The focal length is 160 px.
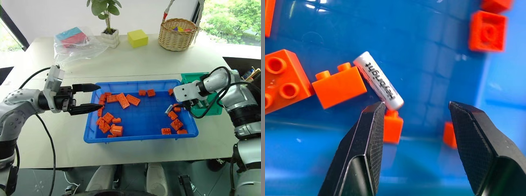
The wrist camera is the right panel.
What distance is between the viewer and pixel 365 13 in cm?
12.7

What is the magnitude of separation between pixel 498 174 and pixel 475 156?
1.1 centimetres

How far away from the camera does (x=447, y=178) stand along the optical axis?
94 millimetres

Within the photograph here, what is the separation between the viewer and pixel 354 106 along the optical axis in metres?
0.13

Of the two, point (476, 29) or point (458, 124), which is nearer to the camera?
point (458, 124)

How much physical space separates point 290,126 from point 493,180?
0.415 ft

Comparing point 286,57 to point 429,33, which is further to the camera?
point 429,33

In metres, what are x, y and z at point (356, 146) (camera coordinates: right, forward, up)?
(-0.015, 0.064, -0.019)

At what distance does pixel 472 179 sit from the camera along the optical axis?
0.07 metres

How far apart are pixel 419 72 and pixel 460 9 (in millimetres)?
69

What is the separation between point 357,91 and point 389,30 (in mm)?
59

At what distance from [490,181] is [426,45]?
0.11m

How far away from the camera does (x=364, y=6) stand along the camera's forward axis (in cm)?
12.6

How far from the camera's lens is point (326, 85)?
111 mm

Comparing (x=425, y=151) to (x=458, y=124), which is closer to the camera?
(x=458, y=124)

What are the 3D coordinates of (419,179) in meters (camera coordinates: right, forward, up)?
(0.015, 0.088, -0.045)

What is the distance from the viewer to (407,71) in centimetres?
14.1

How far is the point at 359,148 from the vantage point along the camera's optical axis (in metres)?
0.06

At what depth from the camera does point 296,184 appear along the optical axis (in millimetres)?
70

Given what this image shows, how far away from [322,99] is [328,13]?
0.214ft

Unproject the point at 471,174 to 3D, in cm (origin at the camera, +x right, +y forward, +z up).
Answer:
(3.6, 7.5, -3.6)
